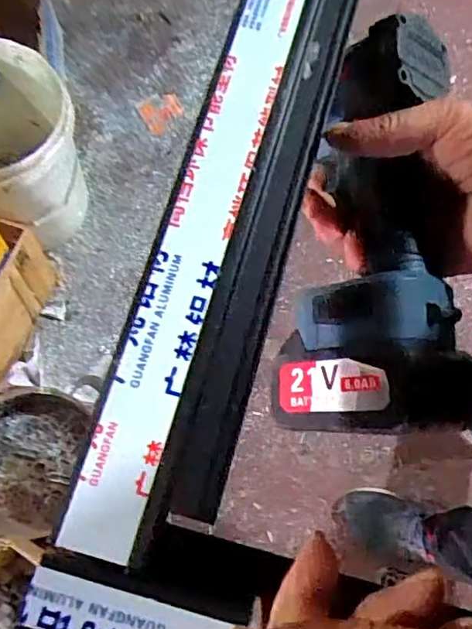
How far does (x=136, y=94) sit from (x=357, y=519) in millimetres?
1055

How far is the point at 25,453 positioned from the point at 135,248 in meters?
0.47

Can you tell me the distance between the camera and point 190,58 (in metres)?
1.42

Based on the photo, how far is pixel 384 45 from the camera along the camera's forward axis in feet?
1.20

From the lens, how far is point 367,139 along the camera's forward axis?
13.17 inches

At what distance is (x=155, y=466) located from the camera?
225 mm

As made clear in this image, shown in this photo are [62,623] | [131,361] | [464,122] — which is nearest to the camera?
[62,623]

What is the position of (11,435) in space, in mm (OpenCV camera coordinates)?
(-421, 230, 1077)

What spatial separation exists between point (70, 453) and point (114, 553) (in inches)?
36.58

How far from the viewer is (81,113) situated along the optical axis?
4.413ft

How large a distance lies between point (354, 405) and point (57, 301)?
0.97 metres

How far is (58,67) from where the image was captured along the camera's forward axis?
1374mm

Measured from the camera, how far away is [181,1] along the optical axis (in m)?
1.46

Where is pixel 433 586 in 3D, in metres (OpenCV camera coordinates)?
(0.067, 0.092, 0.191)

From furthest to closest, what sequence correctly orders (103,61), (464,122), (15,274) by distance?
(103,61)
(15,274)
(464,122)

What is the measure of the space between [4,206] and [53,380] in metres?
0.33

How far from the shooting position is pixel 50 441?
1.08 meters

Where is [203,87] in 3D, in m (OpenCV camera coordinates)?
(-0.079, -0.538, 1.409)

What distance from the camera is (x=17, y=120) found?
1.17m

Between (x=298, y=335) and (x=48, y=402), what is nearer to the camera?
(x=298, y=335)

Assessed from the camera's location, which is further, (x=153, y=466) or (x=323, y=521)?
(x=323, y=521)

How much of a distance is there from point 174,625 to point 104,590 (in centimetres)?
2.8

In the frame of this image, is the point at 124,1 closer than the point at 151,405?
No
